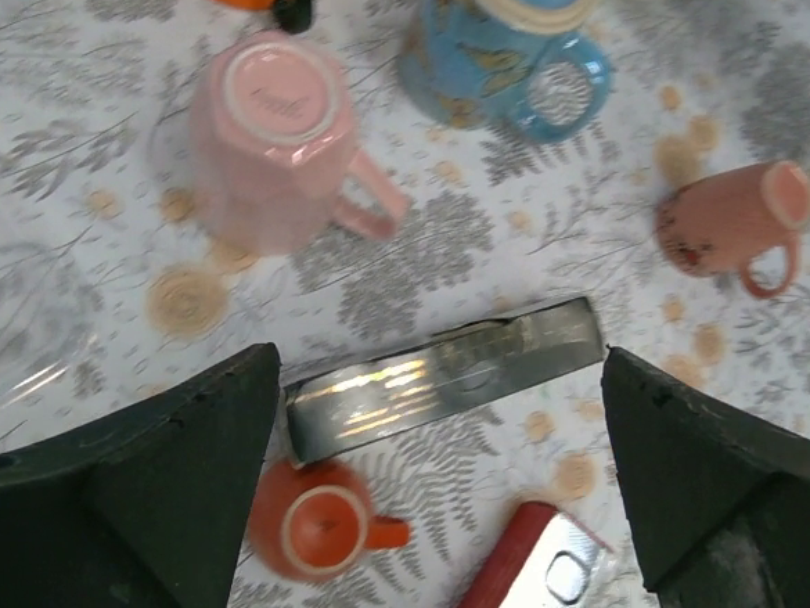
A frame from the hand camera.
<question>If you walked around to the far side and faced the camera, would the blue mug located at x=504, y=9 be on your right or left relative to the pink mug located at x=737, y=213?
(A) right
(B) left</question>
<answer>A</answer>
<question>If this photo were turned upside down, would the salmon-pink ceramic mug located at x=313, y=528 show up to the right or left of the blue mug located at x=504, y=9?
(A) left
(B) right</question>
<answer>B</answer>
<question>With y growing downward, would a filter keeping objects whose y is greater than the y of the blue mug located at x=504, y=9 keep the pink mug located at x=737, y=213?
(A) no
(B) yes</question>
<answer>B</answer>
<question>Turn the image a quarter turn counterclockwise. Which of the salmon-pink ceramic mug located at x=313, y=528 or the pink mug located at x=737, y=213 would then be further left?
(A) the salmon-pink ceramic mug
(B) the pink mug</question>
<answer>B</answer>
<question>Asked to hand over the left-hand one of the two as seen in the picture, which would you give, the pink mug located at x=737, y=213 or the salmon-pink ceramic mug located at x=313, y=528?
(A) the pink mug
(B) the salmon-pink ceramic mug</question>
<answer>B</answer>
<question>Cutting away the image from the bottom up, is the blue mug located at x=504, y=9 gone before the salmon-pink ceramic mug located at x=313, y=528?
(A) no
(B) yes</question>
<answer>A</answer>
